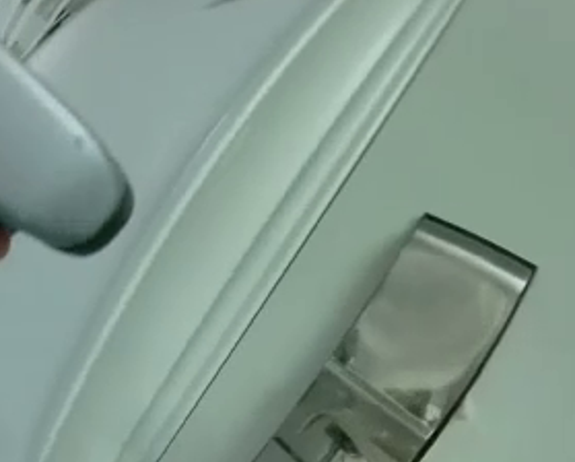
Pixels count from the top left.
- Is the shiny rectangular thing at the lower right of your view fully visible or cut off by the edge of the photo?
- Cut off at the bottom
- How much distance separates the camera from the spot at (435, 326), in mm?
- 144 millimeters.
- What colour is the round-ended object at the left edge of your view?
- Grey
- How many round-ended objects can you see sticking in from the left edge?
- One
